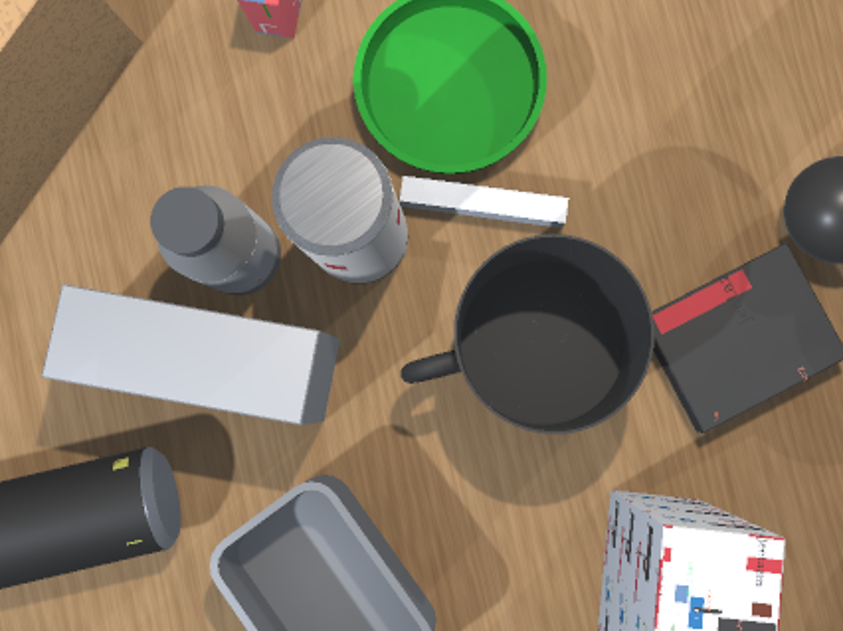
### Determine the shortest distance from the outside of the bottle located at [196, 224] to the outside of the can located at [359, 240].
1.7 centimetres

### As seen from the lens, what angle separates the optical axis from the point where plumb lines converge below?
5°

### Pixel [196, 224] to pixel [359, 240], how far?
7.4 centimetres

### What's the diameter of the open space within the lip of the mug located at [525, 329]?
9.1 centimetres

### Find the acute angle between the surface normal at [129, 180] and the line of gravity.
0°

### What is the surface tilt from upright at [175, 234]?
90°

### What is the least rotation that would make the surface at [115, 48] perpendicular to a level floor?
0°

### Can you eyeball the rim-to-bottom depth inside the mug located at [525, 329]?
8.8 centimetres

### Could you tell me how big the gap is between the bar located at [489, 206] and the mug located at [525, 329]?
1.8 centimetres

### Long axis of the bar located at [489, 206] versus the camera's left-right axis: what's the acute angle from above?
8°

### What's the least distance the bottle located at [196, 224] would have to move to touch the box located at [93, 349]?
1.3 centimetres

